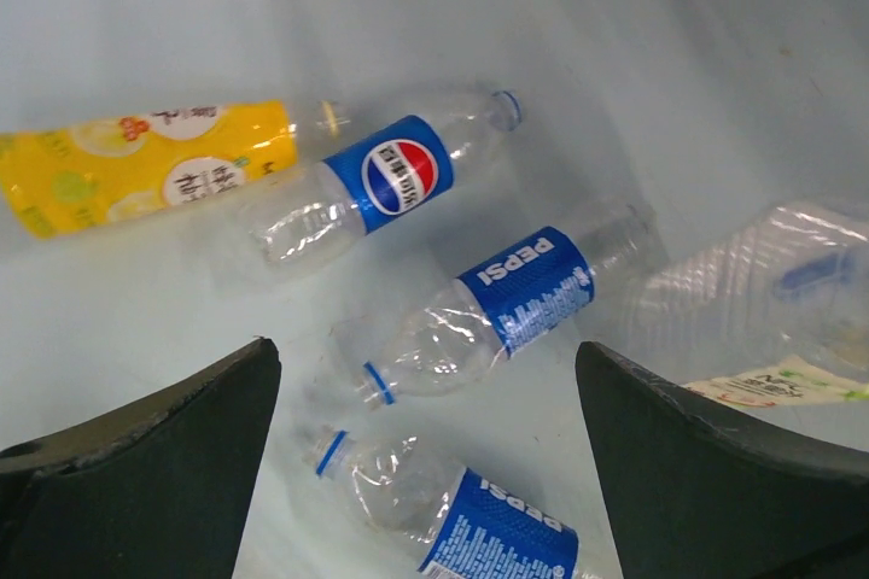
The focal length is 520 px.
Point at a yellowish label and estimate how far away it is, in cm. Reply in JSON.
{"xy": [94, 174], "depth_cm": 30.3}
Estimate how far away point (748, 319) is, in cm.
24.0
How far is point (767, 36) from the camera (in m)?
0.489
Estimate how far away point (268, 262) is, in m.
0.329
